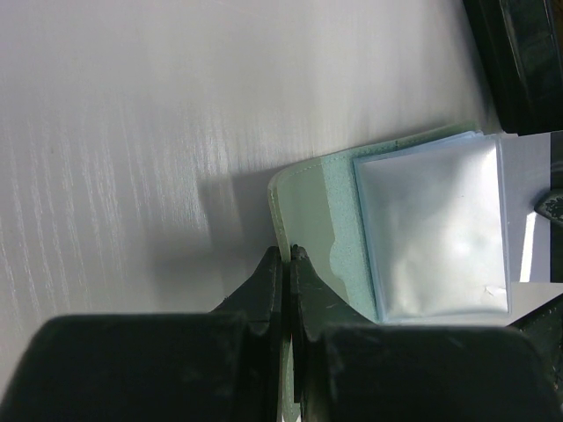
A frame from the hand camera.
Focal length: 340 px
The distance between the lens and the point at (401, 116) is 7 inches.
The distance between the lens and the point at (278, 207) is 6 inches.
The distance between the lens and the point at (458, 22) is 8 inches.
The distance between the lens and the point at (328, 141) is 6 inches.
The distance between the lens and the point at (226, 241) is 6 inches.
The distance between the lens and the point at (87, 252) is 5 inches.
